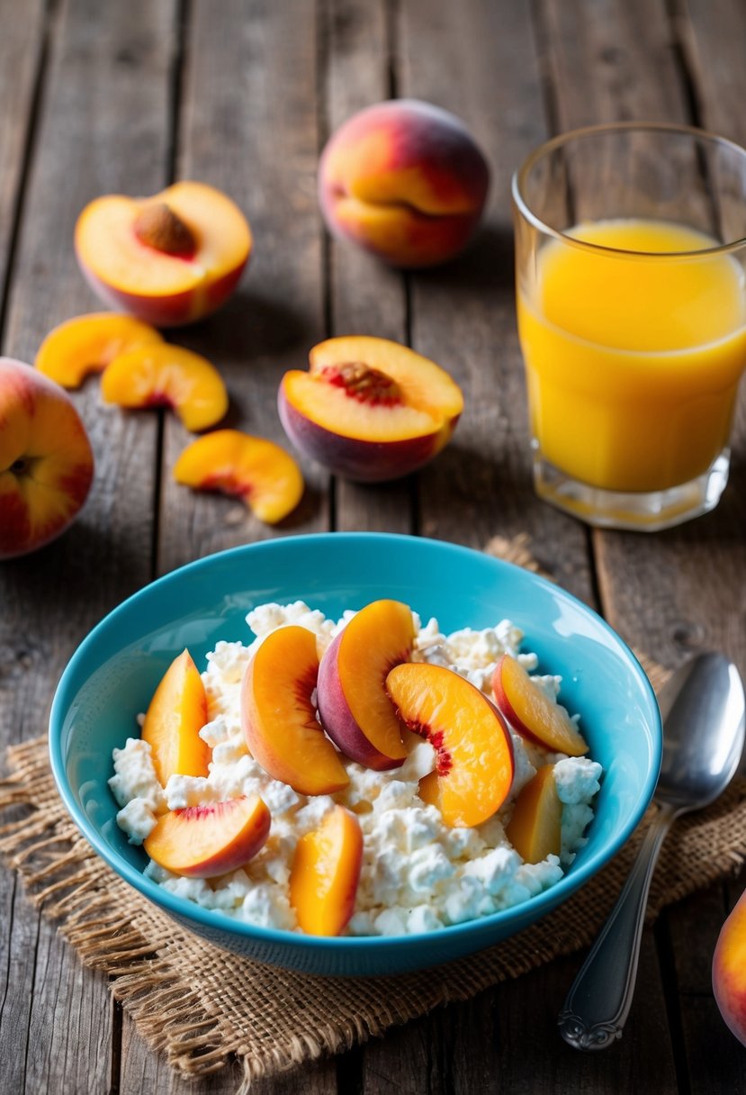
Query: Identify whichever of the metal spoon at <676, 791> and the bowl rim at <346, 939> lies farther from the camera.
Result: metal spoon
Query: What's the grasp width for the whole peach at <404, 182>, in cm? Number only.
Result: 7.1
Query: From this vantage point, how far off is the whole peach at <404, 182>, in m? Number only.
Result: 0.800
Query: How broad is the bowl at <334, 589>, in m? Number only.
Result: 0.188
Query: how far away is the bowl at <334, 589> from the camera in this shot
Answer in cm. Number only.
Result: 63.6
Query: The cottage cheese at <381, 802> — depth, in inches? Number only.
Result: 21.6
